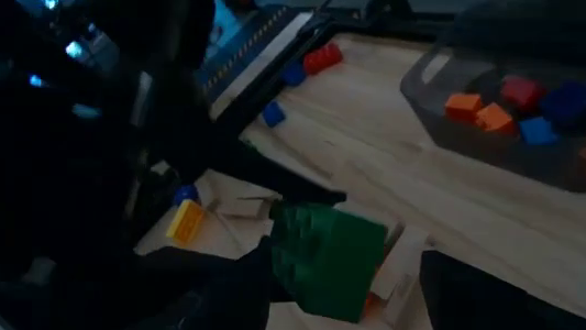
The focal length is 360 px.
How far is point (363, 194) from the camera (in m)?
0.420
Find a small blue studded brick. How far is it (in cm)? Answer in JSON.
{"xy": [539, 135], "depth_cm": 30.4}
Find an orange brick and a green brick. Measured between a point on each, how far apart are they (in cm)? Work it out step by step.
Orange brick: at (495, 121), depth ~ 33.5 cm
Green brick: at (329, 242), depth ~ 12.4 cm
Offset in the image plane ~ 18.6 cm
Depth offset = 33.5 - 12.4 = 21.1 cm
Total distance = sqrt(offset in the image plane**2 + depth offset**2) = sqrt(18.6**2 + 21.1**2) = 28.1 cm
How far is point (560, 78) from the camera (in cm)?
36.5
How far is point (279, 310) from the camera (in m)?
0.389
